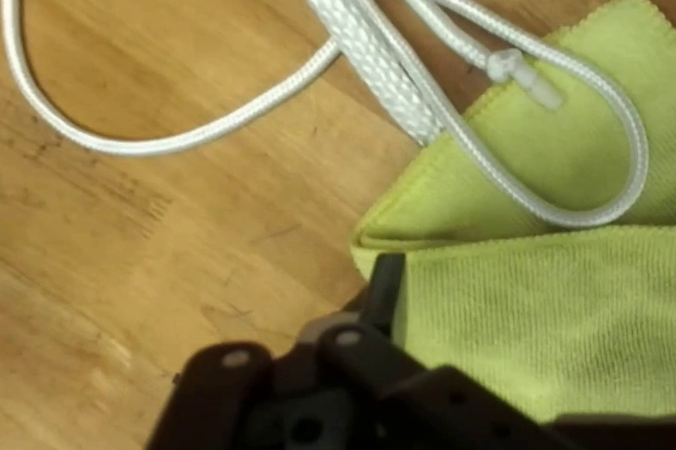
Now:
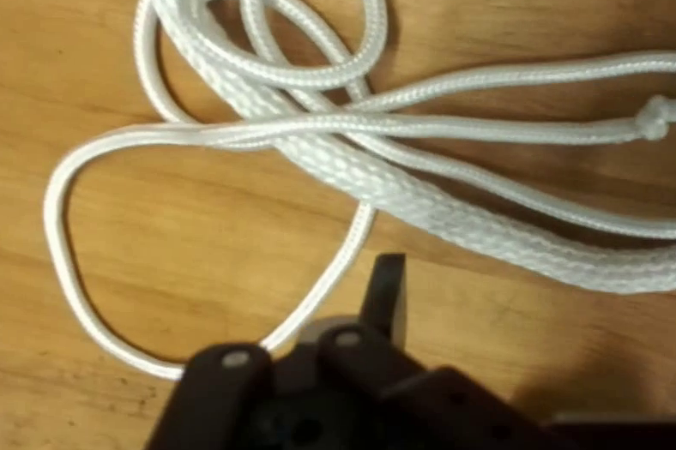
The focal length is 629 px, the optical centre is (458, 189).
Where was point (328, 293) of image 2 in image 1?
[271, 106]
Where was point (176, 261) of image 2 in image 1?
[143, 23]
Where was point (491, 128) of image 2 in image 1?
[480, 11]
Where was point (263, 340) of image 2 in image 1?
[191, 129]
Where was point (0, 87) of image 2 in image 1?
out of view
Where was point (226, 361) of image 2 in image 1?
on the gripper
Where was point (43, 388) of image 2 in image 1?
out of view
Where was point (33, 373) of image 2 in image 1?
out of view
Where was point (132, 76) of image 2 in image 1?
out of view
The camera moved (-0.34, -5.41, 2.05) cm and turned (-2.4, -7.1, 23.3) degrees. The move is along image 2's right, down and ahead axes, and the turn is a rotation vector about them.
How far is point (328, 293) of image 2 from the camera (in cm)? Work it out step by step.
In image 1: (271, 106)
Lens distortion: small
Corrected for the turn = (271, 106) rotated by (2.4, 7.1, -23.3) degrees = (329, 146)
Parallax in y = 146 − 293 = -147 px
Pixels from centre = 146 − 189 = -43 px
Depth = (focal length × move down − pixels from centre × move ahead) / parallax = (629 × (-5.41) − (-43) × 2.05) / (-147) = (-3402.89 − (-88.15)) / (-147) = -3314.74 / (-147) = 22.5 cm
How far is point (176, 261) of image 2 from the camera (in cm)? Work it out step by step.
In image 1: (143, 23)
Lens distortion: small
Corrected for the turn = (143, 23) rotated by (2.4, 7.1, -23.3) degrees = (189, 122)
Parallax in y = 122 − 261 = -139 px
Pixels from centre = 122 − 189 = -67 px
Depth = (focal length × move down − pixels from centre × move ahead) / parallax = (629 × (-5.41) − (-67) × 2.05) / (-139) = (-3402.89 − (-137.35)) / (-139) = -3265.54 / (-139) = 23.5 cm
